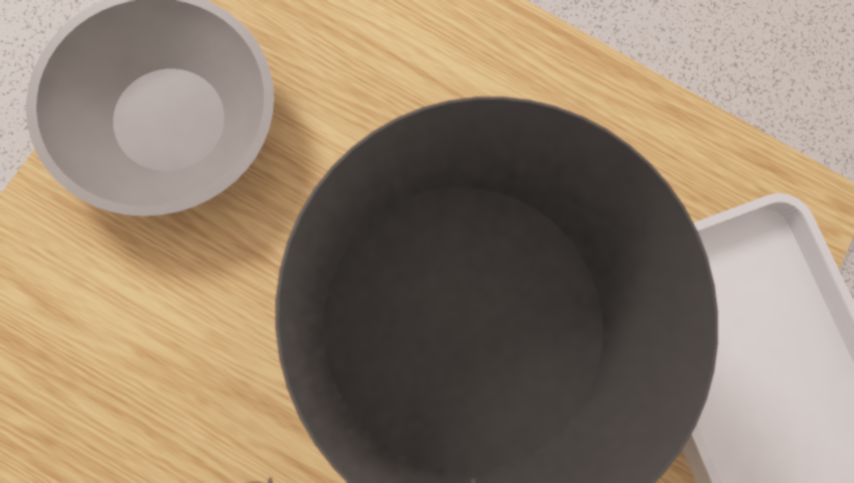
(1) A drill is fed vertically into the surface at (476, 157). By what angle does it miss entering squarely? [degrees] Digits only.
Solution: 85
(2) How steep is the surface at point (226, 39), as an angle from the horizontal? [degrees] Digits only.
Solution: 49
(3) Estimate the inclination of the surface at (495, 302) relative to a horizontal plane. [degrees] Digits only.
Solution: 0
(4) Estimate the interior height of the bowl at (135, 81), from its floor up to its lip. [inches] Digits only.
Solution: 1
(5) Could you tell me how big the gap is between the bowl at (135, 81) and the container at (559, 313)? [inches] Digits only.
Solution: 2
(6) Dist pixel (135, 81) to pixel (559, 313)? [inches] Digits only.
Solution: 9
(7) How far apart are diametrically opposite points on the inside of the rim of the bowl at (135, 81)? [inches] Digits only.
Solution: 4
